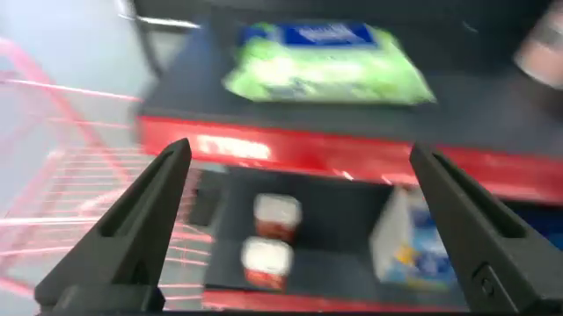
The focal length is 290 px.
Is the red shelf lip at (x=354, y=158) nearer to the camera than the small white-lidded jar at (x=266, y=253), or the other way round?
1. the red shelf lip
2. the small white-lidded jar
1

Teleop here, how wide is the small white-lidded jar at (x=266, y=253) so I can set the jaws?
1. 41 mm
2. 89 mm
2

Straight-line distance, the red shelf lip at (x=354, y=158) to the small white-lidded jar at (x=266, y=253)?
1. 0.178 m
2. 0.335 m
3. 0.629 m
2

